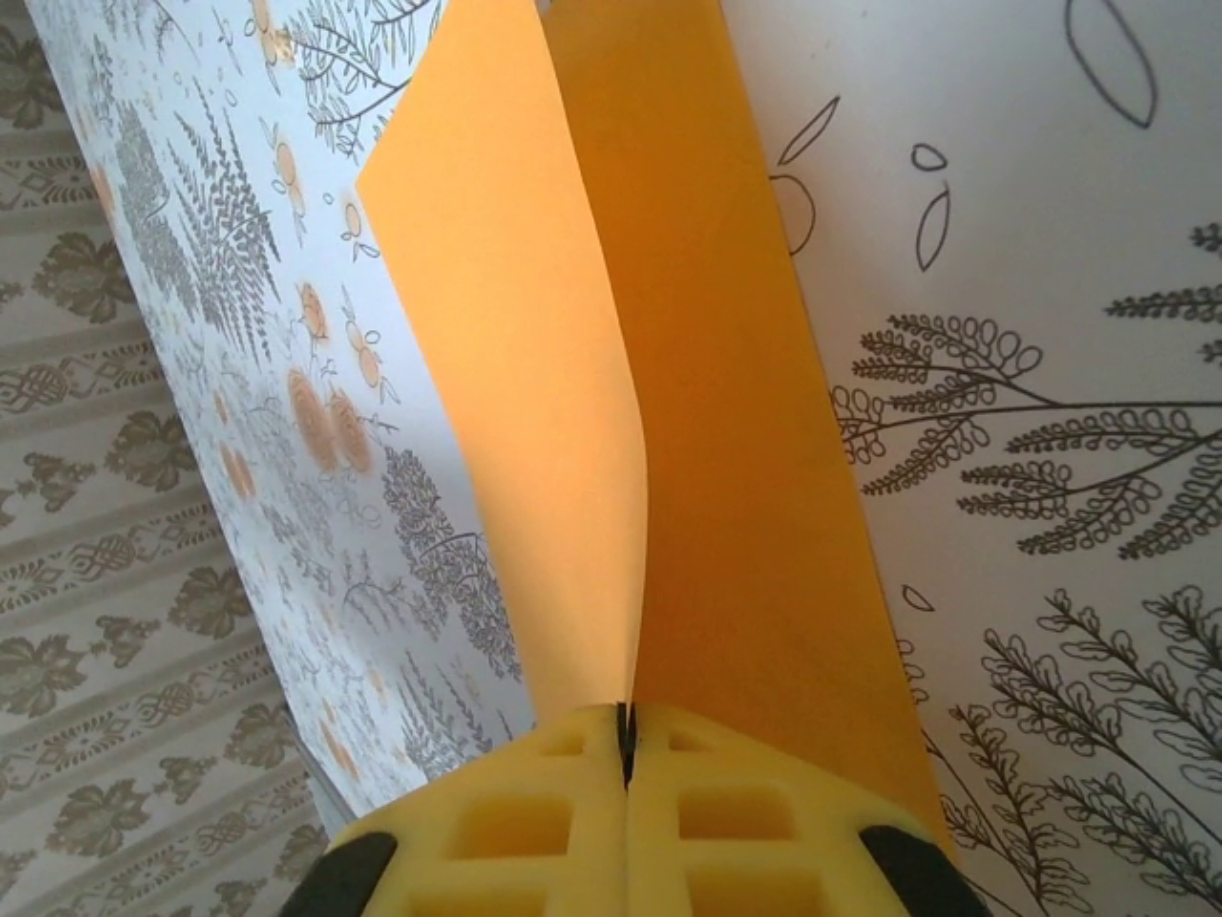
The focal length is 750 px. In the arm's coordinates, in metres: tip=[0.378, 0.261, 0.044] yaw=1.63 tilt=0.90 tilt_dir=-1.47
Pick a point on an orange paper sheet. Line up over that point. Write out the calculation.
Orange paper sheet: pixel (558, 220)
Going straight down, the gripper lands at: (738, 668)
Error right in the picture ≈ -0.043 m
Error up in the picture ≈ 0.056 m
Picture right, in the arm's axes = (cos(yaw), sin(yaw)) = (cos(1.63), sin(1.63)) = (-0.059, 0.998)
Picture up, in the arm's axes = (-sin(yaw), cos(yaw)) = (-0.998, -0.059)
Move = error right × picture right + error up × picture up = -0.043 × (-0.059, 0.998) + 0.056 × (-0.998, -0.059) = (-0.053, -0.046) m
Goal = tip + move = (0.378, 0.261) + (-0.053, -0.046) = (0.325, 0.215) m
Distance to move = √((-0.053)² + (-0.046)²) = 0.070 m
Lined up before the move (within 0.02 m)? 0.070 ≥ 0.02, so no
